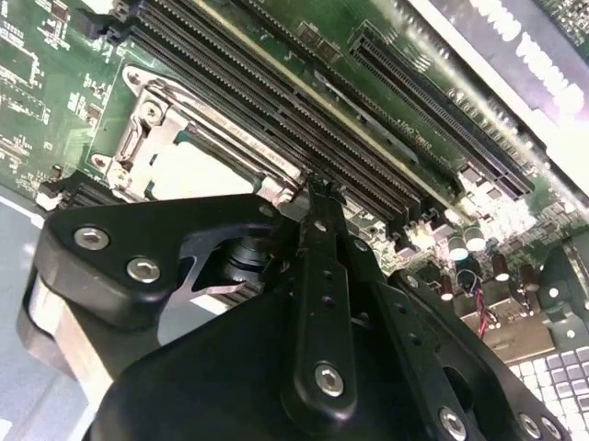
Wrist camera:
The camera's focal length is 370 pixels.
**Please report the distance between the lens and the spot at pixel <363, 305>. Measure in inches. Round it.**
about 4 in

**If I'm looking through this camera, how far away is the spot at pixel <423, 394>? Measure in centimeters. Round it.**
about 7 cm

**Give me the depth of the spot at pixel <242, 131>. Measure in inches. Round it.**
about 6 in

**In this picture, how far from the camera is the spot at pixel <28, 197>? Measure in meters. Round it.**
about 0.21 m

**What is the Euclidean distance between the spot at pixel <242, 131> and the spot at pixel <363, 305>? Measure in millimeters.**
about 90 mm

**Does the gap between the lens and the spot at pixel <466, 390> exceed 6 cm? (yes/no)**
yes

